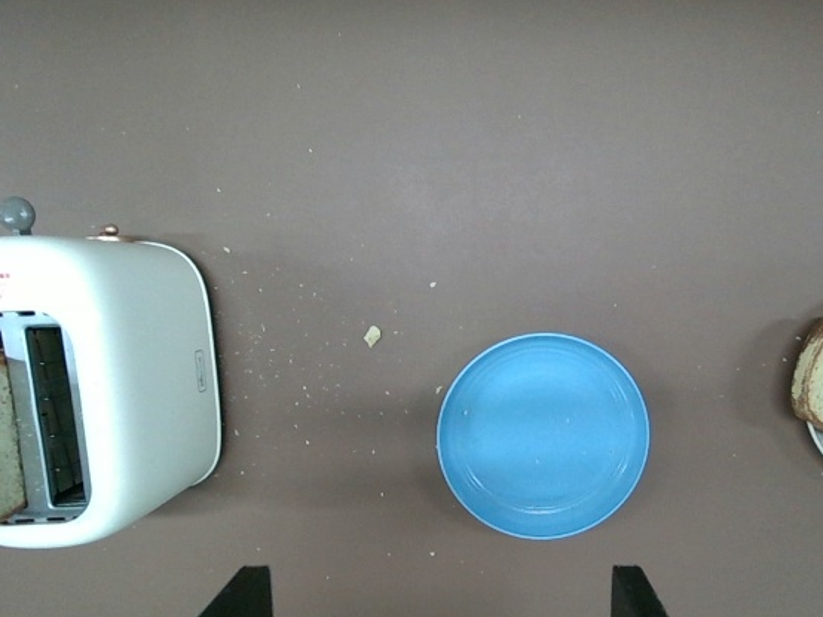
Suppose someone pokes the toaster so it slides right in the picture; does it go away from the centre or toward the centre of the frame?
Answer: toward the centre
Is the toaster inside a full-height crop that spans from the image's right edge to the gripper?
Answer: no
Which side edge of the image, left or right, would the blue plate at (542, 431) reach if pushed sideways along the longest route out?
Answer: left
